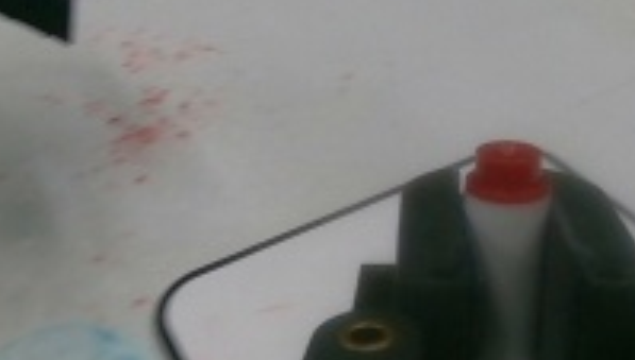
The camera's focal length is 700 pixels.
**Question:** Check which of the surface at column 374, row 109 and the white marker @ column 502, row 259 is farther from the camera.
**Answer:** The surface at column 374, row 109.

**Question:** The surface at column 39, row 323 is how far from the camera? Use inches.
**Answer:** About 9.3 in.

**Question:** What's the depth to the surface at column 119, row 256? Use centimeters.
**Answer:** About 25.8 cm.

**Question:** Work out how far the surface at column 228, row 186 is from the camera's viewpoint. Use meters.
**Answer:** About 0.284 m.

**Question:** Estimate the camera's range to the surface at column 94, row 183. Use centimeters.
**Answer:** About 29.5 cm.

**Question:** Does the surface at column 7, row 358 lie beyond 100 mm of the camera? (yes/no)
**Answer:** Yes.

